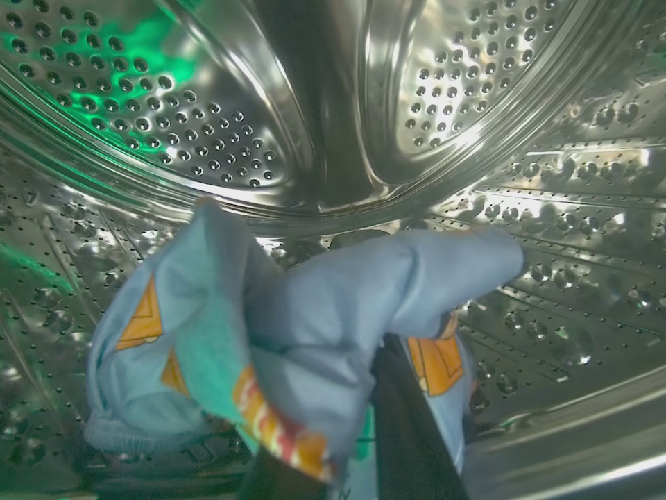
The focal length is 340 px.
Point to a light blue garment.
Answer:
[306, 306]

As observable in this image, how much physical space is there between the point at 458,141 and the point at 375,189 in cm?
8.8

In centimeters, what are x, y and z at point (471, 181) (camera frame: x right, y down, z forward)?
(13.1, -6.5, 30.9)

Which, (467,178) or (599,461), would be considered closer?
(599,461)

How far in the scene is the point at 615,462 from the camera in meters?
0.110

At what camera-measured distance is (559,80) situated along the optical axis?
0.825 ft

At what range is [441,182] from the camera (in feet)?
1.044

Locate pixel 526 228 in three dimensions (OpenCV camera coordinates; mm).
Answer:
(157, -18, 262)

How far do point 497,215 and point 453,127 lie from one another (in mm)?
88

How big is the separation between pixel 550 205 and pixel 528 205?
0.017 metres

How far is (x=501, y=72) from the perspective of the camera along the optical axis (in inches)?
10.29

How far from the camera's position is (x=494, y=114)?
0.282m

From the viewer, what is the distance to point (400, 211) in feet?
1.100

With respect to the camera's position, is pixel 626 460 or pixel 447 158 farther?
pixel 447 158

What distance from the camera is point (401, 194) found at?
33.2 cm

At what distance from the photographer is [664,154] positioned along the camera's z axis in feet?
0.647

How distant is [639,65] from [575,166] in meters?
0.079
